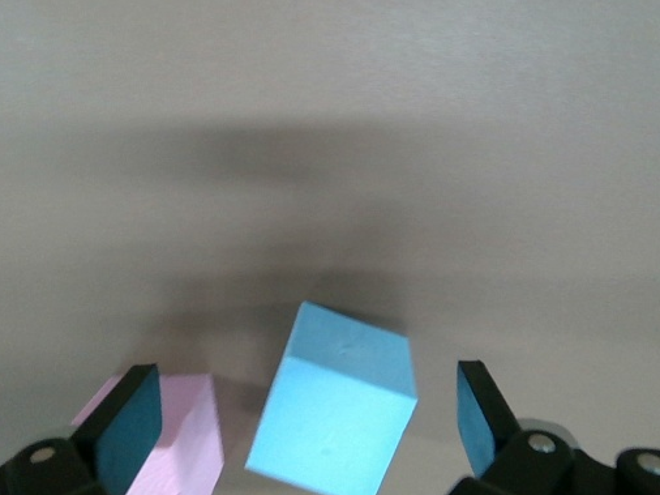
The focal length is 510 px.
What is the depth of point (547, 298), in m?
0.26
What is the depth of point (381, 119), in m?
0.25
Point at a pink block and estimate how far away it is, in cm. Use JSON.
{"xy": [184, 465], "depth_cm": 24.5}
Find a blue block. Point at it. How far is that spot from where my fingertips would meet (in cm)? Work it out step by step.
Where the fingertips would meet: at (309, 371), depth ≈ 16.4 cm
Blue block: at (343, 395), depth ≈ 22.3 cm
Ahead = object depth - fingertip depth = 22.3 - 16.4 = 5.9 cm
Right of the fingertips ≈ 1.1 cm
Down from the fingertips ≈ 3.2 cm
Total distance = √(ahead² + right² + down²) = √(5.9² + 1.1² + 3.2²) = 6.8 cm
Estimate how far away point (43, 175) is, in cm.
26.5
